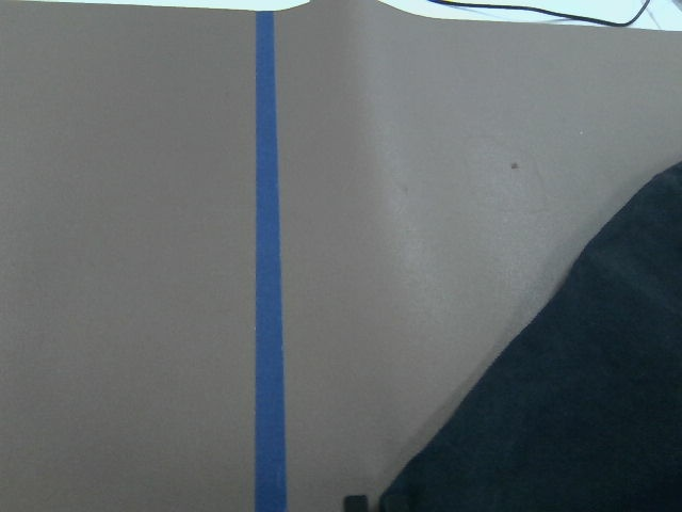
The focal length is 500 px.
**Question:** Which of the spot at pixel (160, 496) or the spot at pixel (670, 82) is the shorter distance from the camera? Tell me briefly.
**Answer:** The spot at pixel (160, 496), by the look of it.

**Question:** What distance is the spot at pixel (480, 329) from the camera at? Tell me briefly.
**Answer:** Somewhere near 19.9 cm.

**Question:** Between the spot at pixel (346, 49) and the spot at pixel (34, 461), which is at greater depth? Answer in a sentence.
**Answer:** The spot at pixel (346, 49), it's more distant.

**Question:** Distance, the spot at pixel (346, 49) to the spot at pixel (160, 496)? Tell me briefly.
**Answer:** Looks like 23.4 cm.

